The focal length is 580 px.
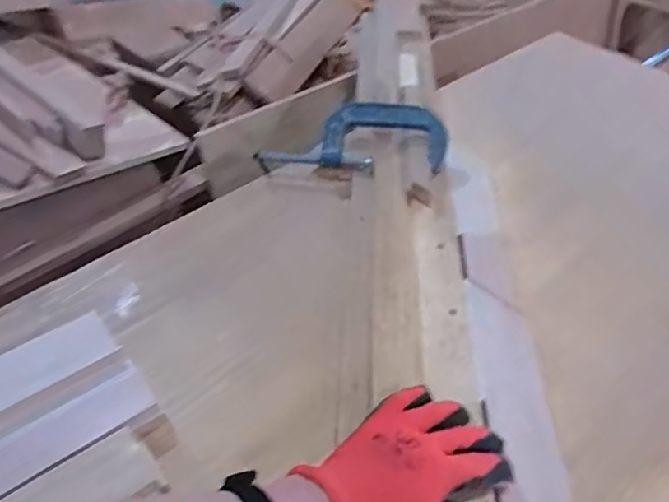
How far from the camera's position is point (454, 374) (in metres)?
0.560

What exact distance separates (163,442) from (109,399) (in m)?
0.063

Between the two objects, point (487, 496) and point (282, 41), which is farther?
point (282, 41)

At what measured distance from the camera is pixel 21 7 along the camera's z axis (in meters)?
1.329

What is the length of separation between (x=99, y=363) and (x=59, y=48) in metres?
1.018

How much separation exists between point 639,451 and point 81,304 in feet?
1.934

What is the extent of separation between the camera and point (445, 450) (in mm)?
460

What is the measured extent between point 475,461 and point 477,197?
40.8 centimetres

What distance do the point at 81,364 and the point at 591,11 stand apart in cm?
182.5

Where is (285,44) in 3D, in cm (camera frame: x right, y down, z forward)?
(-12.1, -51.3, 144.1)

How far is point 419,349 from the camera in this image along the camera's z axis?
570 mm

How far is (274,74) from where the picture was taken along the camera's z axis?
1321 mm

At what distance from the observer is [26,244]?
1.031 m

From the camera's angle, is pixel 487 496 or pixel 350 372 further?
pixel 350 372

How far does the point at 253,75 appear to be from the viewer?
1293 mm

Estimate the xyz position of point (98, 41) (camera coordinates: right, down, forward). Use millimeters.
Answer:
(-557, -497, 1404)

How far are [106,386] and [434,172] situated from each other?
0.475 metres

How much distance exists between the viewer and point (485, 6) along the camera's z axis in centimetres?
170.4

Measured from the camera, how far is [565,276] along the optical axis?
0.697 m

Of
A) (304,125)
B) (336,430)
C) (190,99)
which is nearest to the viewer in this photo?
(336,430)

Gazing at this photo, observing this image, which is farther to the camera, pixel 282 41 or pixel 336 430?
pixel 282 41

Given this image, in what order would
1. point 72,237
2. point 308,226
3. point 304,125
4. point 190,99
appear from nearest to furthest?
1. point 308,226
2. point 72,237
3. point 304,125
4. point 190,99

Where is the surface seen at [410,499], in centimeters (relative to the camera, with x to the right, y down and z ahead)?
(5.5, 18.0, 41.8)
